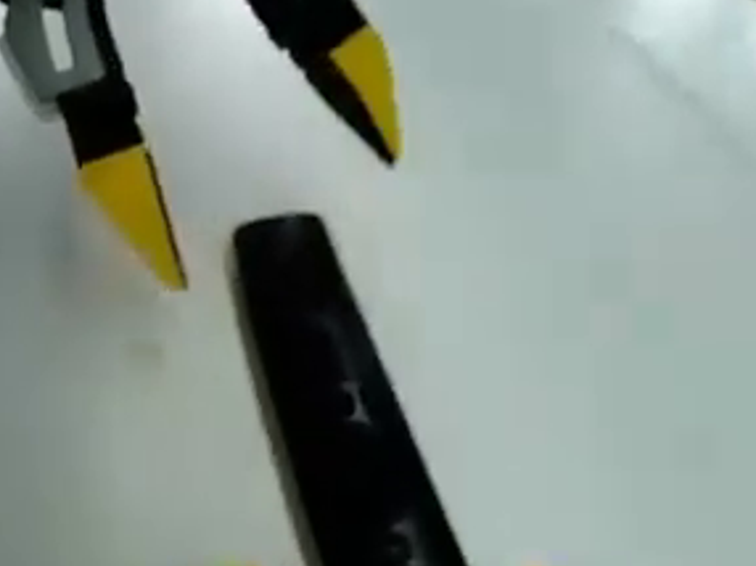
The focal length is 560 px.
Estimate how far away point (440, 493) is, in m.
0.18
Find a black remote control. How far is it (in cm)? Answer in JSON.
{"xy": [387, 548], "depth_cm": 15.4}
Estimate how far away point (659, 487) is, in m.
0.19
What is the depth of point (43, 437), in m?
0.17
